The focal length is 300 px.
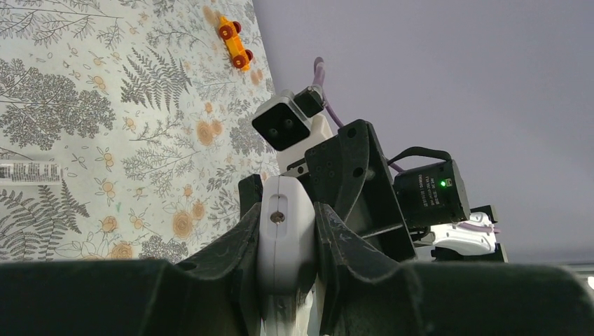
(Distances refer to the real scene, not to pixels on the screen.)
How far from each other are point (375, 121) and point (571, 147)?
17.63 inches

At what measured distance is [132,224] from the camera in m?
0.38

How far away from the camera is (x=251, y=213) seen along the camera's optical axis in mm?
125

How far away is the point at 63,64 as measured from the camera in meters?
0.33

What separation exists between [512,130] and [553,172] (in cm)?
13.9

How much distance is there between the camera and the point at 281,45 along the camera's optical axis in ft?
2.81

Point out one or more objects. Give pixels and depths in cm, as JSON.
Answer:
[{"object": "remote", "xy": [284, 241], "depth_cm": 9.9}]

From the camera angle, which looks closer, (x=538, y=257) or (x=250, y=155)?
(x=250, y=155)

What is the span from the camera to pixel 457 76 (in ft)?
2.39

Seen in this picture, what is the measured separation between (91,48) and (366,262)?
1.419 ft

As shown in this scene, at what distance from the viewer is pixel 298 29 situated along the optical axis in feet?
2.72

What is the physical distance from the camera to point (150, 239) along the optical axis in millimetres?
397

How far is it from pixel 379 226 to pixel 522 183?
2.409 feet

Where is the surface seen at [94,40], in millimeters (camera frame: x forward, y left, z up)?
(371, 253, 162)

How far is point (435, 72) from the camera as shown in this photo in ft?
2.43

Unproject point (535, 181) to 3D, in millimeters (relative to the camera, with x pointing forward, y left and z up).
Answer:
(729, -580, -26)

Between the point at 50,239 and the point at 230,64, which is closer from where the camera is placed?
the point at 50,239

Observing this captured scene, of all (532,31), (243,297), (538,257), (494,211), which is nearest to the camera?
(243,297)
